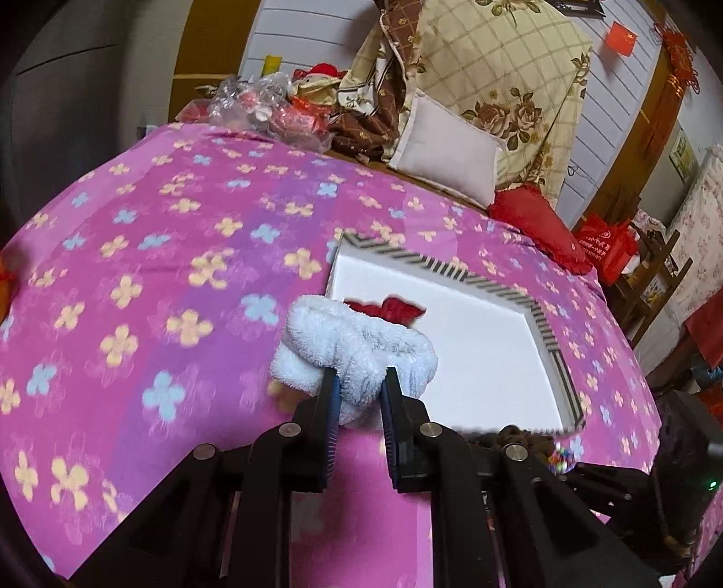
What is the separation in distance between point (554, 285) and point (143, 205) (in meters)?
0.855

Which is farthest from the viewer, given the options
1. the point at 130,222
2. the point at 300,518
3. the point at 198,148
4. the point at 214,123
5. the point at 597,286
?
the point at 597,286

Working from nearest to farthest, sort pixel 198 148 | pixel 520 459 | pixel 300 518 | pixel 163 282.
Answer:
pixel 520 459
pixel 300 518
pixel 163 282
pixel 198 148

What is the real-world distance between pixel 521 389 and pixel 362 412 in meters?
0.276

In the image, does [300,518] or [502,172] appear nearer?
[300,518]

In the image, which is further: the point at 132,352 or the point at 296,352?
the point at 132,352

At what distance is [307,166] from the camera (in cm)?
56.6

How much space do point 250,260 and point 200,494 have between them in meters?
0.287

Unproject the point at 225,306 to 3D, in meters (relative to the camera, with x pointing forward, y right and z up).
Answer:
(0.251, -0.132, -0.011)

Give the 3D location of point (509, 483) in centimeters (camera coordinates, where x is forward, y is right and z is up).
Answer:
(5.3, 3.8, -4.8)

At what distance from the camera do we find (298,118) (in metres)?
0.704

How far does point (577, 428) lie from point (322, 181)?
1.922 feet

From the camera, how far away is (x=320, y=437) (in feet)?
0.239

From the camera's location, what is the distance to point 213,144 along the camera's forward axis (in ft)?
1.628

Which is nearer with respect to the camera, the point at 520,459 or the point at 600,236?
the point at 520,459

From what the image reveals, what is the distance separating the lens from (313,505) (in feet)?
0.508

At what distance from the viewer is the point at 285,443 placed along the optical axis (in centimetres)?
6.7

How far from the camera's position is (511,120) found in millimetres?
850

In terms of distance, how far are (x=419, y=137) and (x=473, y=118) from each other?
289mm

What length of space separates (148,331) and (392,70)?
96.8 centimetres

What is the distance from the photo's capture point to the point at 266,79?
0.684m

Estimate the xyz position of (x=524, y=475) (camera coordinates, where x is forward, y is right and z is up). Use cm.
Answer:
(5.3, 4.3, -4.7)

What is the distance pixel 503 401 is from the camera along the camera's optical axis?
0.904 feet
